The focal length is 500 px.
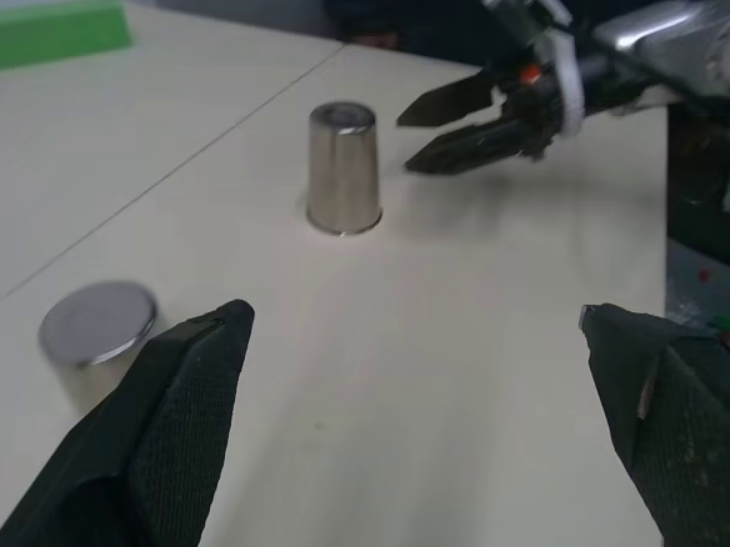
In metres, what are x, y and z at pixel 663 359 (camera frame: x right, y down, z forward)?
(0.044, 0.013, 0.071)

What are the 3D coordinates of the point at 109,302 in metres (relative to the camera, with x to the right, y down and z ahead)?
(-0.107, 0.012, 0.207)

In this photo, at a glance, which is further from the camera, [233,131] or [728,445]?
[233,131]

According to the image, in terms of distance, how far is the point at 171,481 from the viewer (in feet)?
0.217

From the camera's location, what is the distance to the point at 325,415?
24.8cm

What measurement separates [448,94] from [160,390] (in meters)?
0.336

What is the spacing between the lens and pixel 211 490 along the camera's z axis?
0.265 feet

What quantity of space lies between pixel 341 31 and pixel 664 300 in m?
0.693

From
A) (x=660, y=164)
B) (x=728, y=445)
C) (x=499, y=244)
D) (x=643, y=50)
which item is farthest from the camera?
(x=660, y=164)

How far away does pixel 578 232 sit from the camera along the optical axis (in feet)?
1.194

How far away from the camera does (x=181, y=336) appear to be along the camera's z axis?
0.079 m

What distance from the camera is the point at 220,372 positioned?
8.6 cm

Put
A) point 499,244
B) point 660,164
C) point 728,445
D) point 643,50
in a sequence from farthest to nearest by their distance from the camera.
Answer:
point 660,164 → point 499,244 → point 643,50 → point 728,445

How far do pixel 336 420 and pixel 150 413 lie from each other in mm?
191

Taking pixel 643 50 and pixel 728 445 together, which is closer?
pixel 728 445

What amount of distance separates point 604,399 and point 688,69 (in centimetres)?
28.1

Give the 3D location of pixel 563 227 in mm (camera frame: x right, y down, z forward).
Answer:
(149, -34, 367)

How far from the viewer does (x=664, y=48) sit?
0.281m

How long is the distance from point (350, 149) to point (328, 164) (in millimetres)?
19

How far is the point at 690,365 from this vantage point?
0.220 ft

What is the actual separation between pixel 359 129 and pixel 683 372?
28.4cm

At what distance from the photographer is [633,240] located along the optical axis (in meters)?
0.360

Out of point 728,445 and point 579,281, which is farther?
point 579,281
